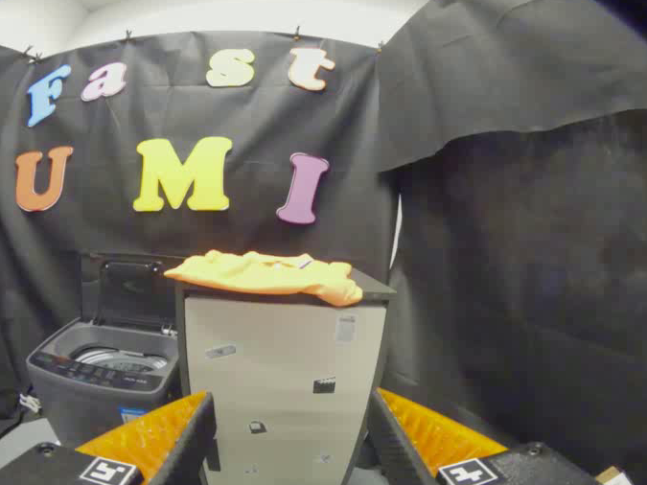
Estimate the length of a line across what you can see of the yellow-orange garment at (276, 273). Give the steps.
Physical span ≈ 33.2 cm
Endpoints: (185, 260), (357, 285)
Apparent span = √((357 - 185)² + (285 - 260)²) = 174 px
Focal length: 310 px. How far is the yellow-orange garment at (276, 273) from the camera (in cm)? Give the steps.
Distance = focal length · physical span / apparent span = 310 · 33.2 / 174 = 59.1 cm
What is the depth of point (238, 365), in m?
0.534
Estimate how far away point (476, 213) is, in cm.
73.4
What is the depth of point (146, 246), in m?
1.057
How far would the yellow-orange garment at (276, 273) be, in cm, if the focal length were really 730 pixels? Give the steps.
Distance = focal length · physical span / apparent span = 730 · 33.2 / 174 = 139.3 cm
